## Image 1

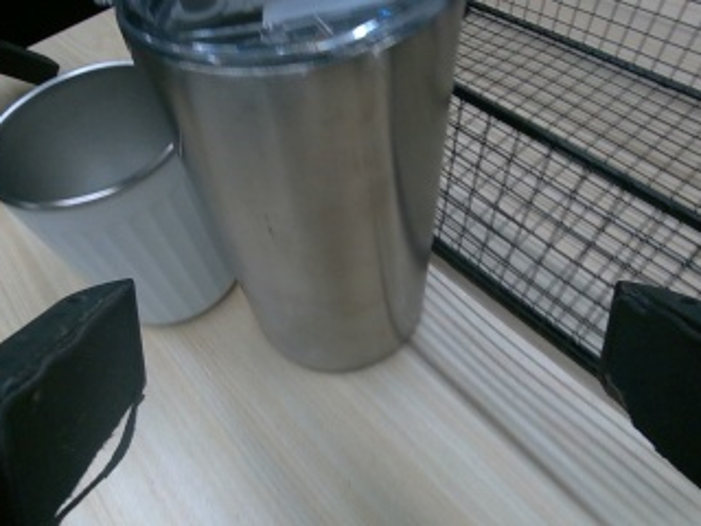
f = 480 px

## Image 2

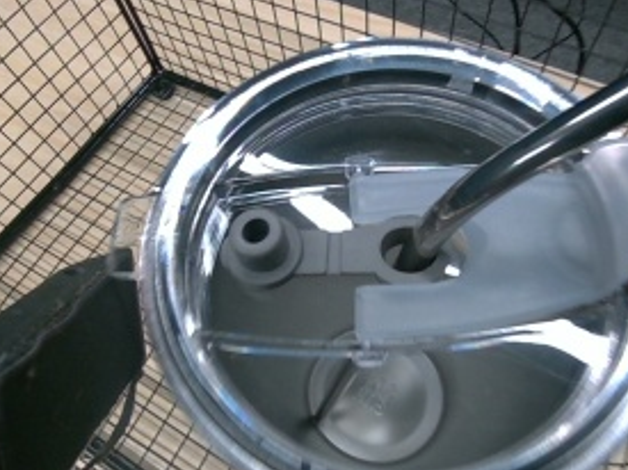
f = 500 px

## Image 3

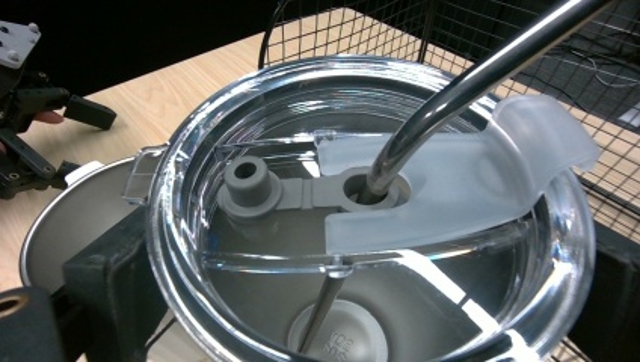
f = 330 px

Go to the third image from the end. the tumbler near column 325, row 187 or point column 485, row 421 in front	the tumbler near column 325, row 187
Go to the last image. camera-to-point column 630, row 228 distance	10.4 in
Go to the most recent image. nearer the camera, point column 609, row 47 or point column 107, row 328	point column 107, row 328
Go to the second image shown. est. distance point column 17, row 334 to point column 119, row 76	13.1 in
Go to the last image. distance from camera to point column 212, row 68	16.7 in
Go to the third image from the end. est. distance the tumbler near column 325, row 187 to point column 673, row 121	11.0 in
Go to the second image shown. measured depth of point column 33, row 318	2.7 in
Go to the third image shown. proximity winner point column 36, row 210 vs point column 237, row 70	point column 36, row 210
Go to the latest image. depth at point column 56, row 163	12.5 in
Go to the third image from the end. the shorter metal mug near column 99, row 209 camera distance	6.5 in
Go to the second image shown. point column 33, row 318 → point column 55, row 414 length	0.5 in
